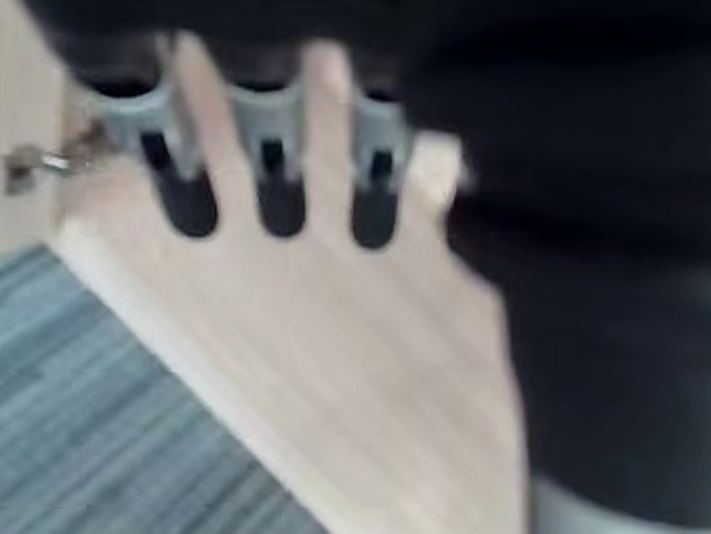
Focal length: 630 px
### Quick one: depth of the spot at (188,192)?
14.5 cm.

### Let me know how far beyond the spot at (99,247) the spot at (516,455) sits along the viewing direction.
9.0 cm.

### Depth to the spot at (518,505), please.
64.6 cm.

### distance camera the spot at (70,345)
58.8 cm.

